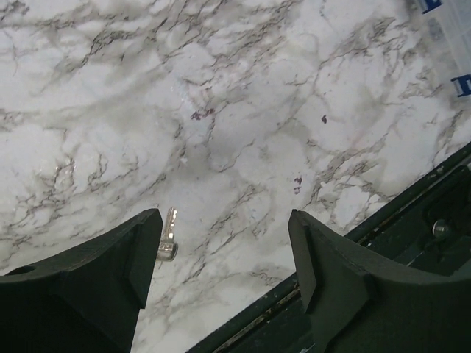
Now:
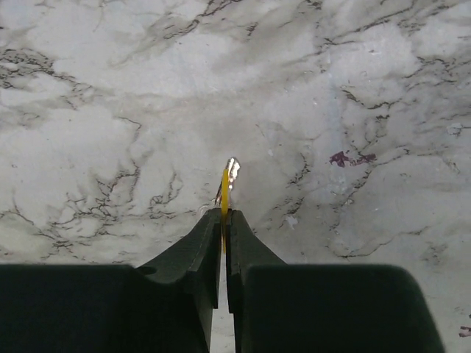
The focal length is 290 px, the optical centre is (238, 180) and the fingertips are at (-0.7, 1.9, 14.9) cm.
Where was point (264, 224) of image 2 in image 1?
[168, 168]
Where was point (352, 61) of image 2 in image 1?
[183, 63]
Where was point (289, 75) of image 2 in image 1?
[152, 77]
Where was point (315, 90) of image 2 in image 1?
[169, 82]
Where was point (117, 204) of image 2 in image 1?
[62, 190]
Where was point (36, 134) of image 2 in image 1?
out of view
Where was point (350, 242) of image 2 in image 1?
[220, 161]
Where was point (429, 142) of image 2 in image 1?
[235, 95]
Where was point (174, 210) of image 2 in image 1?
[107, 179]
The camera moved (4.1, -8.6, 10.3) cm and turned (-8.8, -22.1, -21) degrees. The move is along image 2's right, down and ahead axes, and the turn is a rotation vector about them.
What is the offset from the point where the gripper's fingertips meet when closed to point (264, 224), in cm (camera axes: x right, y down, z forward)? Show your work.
Match in image 1: (168, 168)
Lens distortion: small
Corrected for the turn = (168, 168) rotated by (8.8, 22.1, 21) degrees = (296, 120)
Shift in y = 120 - 224 = -104 px
Pixels from centre = 120 - 180 = -60 px
Depth = (focal length · move down - pixels from centre · move ahead) / shift = (290 · (-8.6) - (-60) · 10.3) / (-104) = (-2494 - (-618)) / (-104) = -1876 / (-104) = 18.0 cm
Right of the camera = (x - centre x) · depth / focal length = (264 - 238) · 18.0 / 290 = 1.6 cm
Down from the camera = (y - centre y) · depth / focal length = (224 - 180) · 18.0 / 290 = 2.7 cm
Offset = (right, down, depth) - fingertips = (1.6, 2.7, 18.0) - (-0.7, 1.9, 14.9) = (2.3, 0.8, 3.1) cm
Between the fingers? no
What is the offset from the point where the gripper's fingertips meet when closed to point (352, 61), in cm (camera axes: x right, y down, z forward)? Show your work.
Match in image 1: (183, 63)
Lens distortion: small
Corrected for the turn = (183, 63) rotated by (8.8, 22.1, 21) degrees = (355, 11)
Shift in y = 11 - 61 = -50 px
Pixels from centre = 11 - 180 = -169 px
Depth = (focal length · move down - pixels from centre · move ahead) / shift = (290 · (-8.6) - (-169) · 10.3) / (-50) = (-2494 - (-1740.7)) / (-50) = -753.3 / (-50) = 15.1 cm
Right of the camera = (x - centre x) · depth / focal length = (352 - 238) · 15.1 / 290 = 5.9 cm
Down from the camera = (y - centre y) · depth / focal length = (61 - 180) · 15.1 / 290 = -6.2 cm
Offset = (right, down, depth) - fingertips = (5.9, -6.2, 15.1) - (-0.7, 1.9, 14.9) = (6.6, -8.1, 0.2) cm
Between the fingers? no
